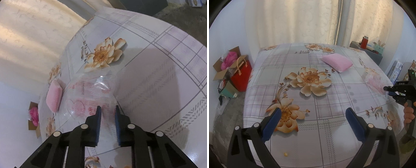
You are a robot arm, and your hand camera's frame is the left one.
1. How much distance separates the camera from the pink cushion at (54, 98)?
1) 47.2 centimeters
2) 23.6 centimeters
2
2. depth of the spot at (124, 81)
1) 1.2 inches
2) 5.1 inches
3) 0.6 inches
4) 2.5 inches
2
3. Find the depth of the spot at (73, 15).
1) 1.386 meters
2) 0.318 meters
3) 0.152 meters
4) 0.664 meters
4
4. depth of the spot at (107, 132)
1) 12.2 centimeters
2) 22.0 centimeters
1
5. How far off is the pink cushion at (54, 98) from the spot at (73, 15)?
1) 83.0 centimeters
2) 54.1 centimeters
1
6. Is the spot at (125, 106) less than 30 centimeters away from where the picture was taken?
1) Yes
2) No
1
